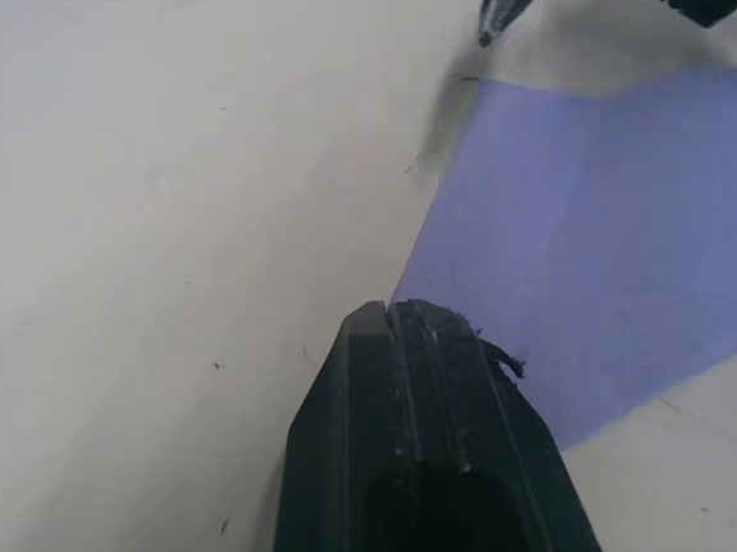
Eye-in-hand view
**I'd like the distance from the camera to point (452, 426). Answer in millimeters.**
Estimated at 60 millimeters.

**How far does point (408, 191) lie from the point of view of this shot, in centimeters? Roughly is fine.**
About 13 centimeters.

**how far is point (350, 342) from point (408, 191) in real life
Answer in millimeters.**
~64 millimeters

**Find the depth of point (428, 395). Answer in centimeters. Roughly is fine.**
Roughly 6 centimeters.

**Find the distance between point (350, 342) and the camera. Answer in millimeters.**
Close to 71 millimeters.

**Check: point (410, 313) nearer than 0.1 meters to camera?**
Yes

